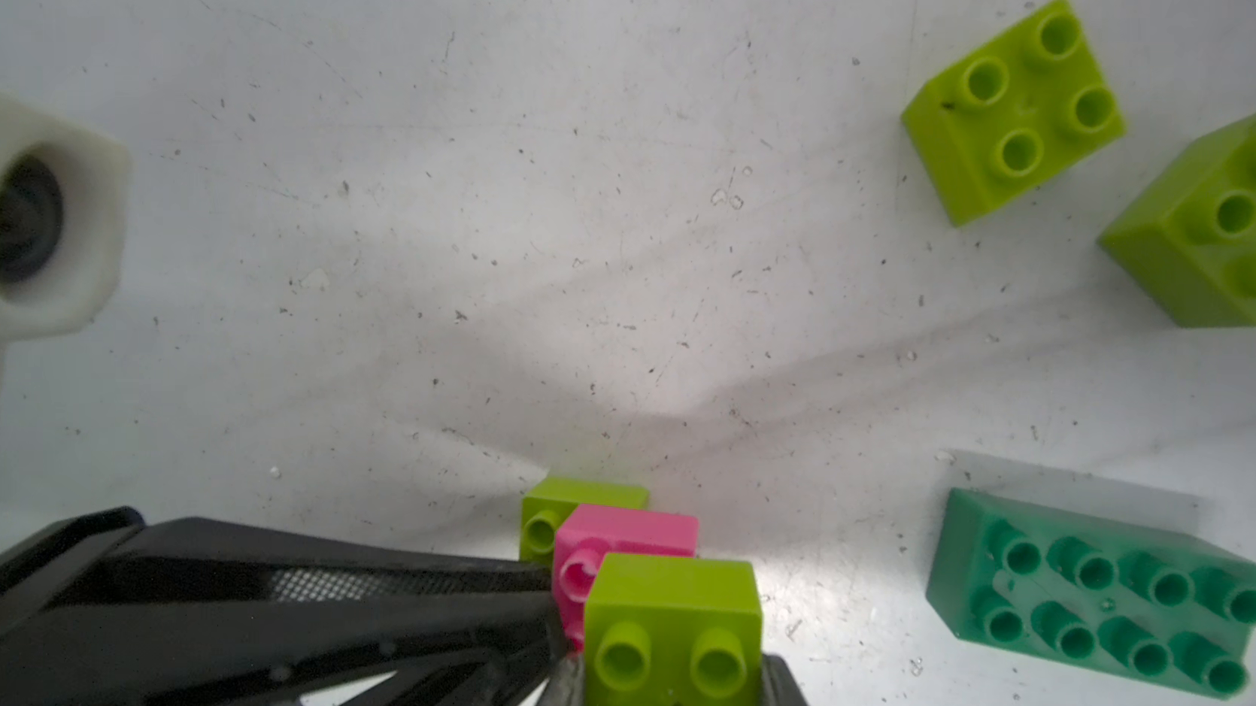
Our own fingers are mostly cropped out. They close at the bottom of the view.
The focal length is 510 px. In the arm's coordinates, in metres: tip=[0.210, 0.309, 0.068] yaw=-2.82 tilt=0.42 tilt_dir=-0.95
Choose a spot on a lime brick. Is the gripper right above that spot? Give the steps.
Lime brick: at (675, 611)
Spot straight below the gripper: (680, 684)
Error right in the image: about 0.000 m
Error up in the image: about 0.016 m
Image right, in the arm's axes = (cos(yaw), sin(yaw)) = (cos(-2.82), sin(-2.82)) = (-0.949, -0.316)
Image up, in the arm's axes = (-sin(yaw), cos(yaw)) = (0.316, -0.949)
Move = error right * image right + error up * image up = 0.000 * (-0.949, -0.316) + 0.016 * (0.316, -0.949) = (0.005, -0.015) m
Goal = tip + move = (0.210, 0.309) + (0.005, -0.015) = (0.215, 0.294) m
Distance to move = sqrt(0.005^2 + (-0.015)^2) = 0.016 m
Lined up (within 0.02 m)? 0.016 < 0.02, so yes
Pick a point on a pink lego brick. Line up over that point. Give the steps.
Pink lego brick: at (599, 530)
Spot straight below the gripper: (680, 684)
Error right in the image: about -0.021 m
Error up in the image: about 0.021 m
Image right, in the arm's axes = (cos(yaw), sin(yaw)) = (cos(-2.82), sin(-2.82)) = (-0.949, -0.316)
Image up, in the arm's axes = (-sin(yaw), cos(yaw)) = (0.316, -0.949)
Move = error right * image right + error up * image up = -0.021 * (-0.949, -0.316) + 0.021 * (0.316, -0.949) = (0.027, -0.013) m
Goal = tip + move = (0.210, 0.309) + (0.027, -0.013) = (0.237, 0.296) m
Distance to move = sqrt(0.027^2 + (-0.013)^2) = 0.030 m
Lined up to begin with (within 0.02 m)? 0.030 >= 0.02, so no
